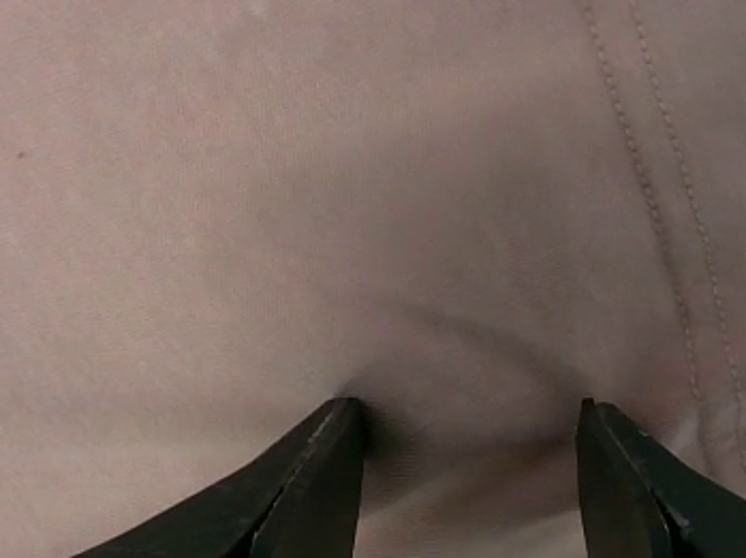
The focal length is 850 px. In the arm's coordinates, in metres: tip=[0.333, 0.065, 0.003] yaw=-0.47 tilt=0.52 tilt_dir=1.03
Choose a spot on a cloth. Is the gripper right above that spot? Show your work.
Cloth: pixel (219, 71)
Going straight down, the gripper lands at: (466, 409)
Offset right in the image ≈ -0.039 m
Offset up in the image ≈ 0.060 m
Image right, in the arm's axes = (cos(yaw), sin(yaw)) = (cos(-0.47), sin(-0.47)) = (0.892, -0.453)
Image up, in the arm's axes = (-sin(yaw), cos(yaw)) = (0.453, 0.892)
Move = offset right * image right + offset up * image up = -0.039 * (0.892, -0.453) + 0.060 * (0.453, 0.892) = (-0.008, 0.071) m
Target = tip + move = (0.333, 0.065) + (-0.008, 0.071) = (0.325, 0.136) m
Distance to move = sqrt((-0.008)^2 + 0.071^2) = 0.071 m
Lined up (within 0.02 m)? 0.071 >= 0.02, so no
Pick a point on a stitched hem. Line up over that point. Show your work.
Stitched hem: pixel (646, 114)
Going straight down, the gripper lands at: (466, 409)
Offset right in the image ≈ 0.030 m
Offset up in the image ≈ 0.052 m
Image right, in the arm's axes = (cos(yaw), sin(yaw)) = (cos(-0.47), sin(-0.47)) = (0.892, -0.453)
Image up, in the arm's axes = (-sin(yaw), cos(yaw)) = (0.453, 0.892)
Move = offset right * image right + offset up * image up = 0.030 * (0.892, -0.453) + 0.052 * (0.453, 0.892) = (0.050, 0.033) m
Target = tip + move = (0.333, 0.065) + (0.050, 0.033) = (0.383, 0.098) m
Distance to move = sqrt(0.050^2 + 0.033^2) = 0.060 m
Lined up before moving (within 0.02 m)? 0.060 >= 0.02, so no
